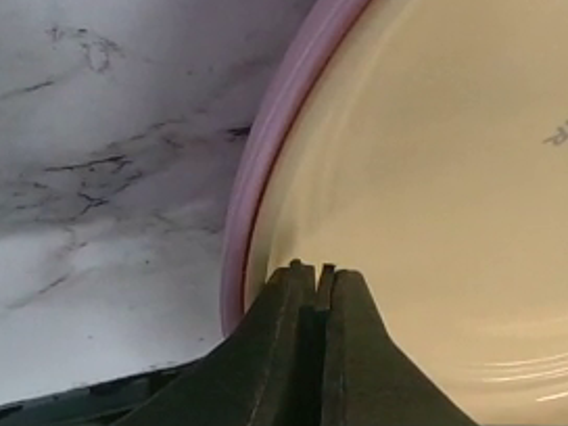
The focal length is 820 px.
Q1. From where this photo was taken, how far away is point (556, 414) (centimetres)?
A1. 22.3 cm

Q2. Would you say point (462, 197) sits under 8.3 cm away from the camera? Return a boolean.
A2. false

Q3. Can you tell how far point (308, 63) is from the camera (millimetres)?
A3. 113 mm

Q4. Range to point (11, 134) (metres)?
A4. 0.140 m

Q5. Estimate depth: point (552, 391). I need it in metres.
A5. 0.221 m

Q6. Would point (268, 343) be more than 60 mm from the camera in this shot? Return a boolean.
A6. true

